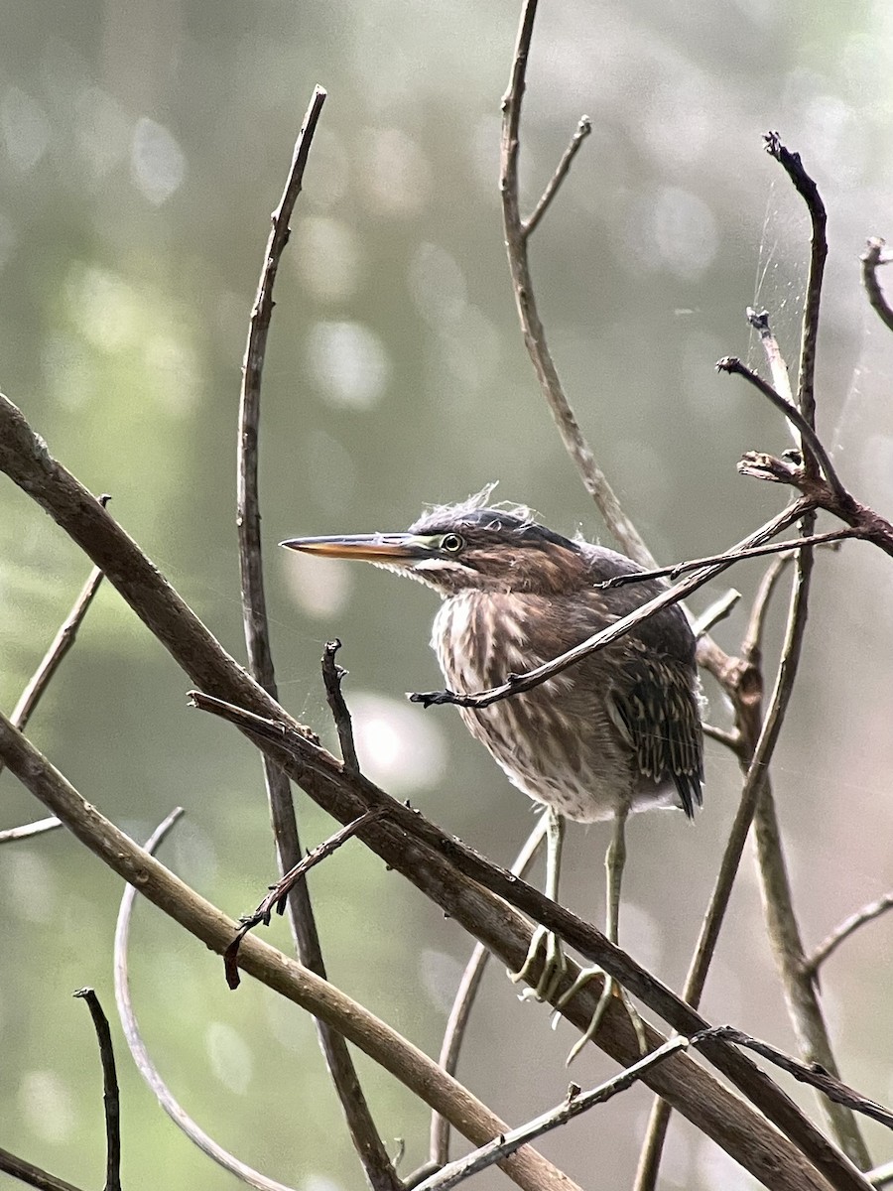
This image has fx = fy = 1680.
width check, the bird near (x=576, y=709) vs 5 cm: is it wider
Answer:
yes
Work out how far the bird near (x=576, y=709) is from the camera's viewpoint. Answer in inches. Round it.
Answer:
25 in
